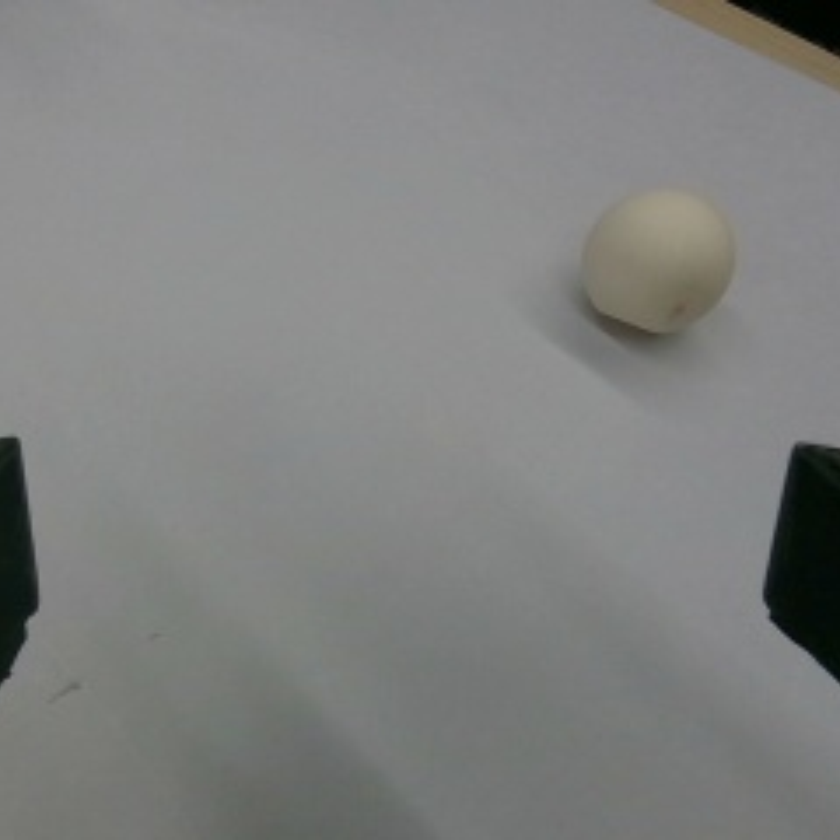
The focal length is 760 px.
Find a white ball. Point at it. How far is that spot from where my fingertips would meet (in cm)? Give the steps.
Where the fingertips would meet: at (394, 463), depth ≈ 11.2 cm
White ball: at (659, 250), depth ≈ 19.8 cm
Ahead = object depth − fingertip depth = 19.8 − 11.2 = 8.6 cm
Right of the fingertips ≈ 7.6 cm
Down from the fingertips ≈ -5.1 cm
Distance = √(ahead² + right² + down²) = √(8.6² + 7.6² + (-5.1)²) = 12.6 cm
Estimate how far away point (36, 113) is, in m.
0.251
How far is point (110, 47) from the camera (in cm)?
28.1
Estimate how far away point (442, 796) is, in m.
0.140
